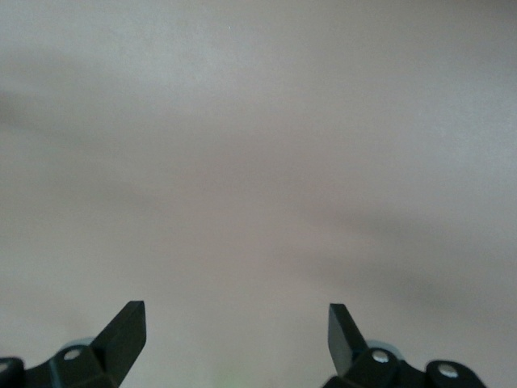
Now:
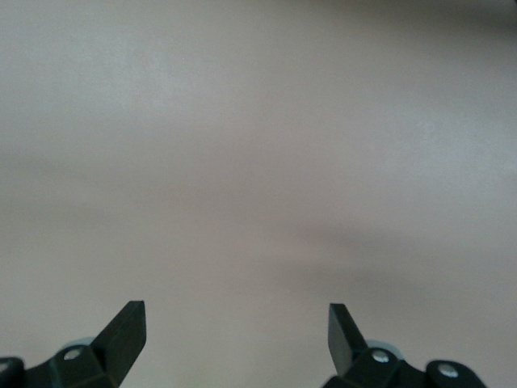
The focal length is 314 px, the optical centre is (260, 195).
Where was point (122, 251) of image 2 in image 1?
[160, 235]
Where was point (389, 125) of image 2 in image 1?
[465, 106]
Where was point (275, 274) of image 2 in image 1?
[320, 268]
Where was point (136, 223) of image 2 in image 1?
[174, 206]
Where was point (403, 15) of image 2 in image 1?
out of view
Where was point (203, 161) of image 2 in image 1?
[247, 142]
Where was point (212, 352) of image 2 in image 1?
[248, 344]
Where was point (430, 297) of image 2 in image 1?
[499, 306]
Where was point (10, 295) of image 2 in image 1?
[54, 271]
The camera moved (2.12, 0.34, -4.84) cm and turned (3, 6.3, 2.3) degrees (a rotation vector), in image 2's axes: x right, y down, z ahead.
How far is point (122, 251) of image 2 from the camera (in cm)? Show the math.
Same point in image 1: (160, 235)
Lens distortion: small
Without the rotation = (160, 235) rotated by (-3, -6.3, -2.3) degrees = (122, 259)
Shift in y = 259 - 251 = 8 px, too small to triangulate
Depth by eye ≈ 58.4 cm
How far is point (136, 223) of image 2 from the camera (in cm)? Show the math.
Same point in image 1: (174, 206)
Lens distortion: small
Without the rotation = (174, 206) rotated by (-3, -6.3, -2.3) degrees = (136, 228)
Shift in y = 228 - 223 = 5 px, too small to triangulate
Depth by eye ≈ 57.5 cm
